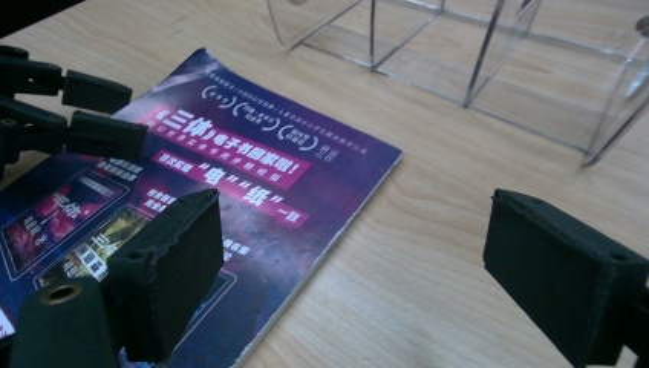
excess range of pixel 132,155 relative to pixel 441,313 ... 5 centimeters
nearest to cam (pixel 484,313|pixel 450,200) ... pixel 484,313
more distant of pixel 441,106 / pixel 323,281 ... pixel 441,106
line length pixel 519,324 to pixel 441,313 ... 3 centimeters
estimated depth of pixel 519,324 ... 15 centimeters
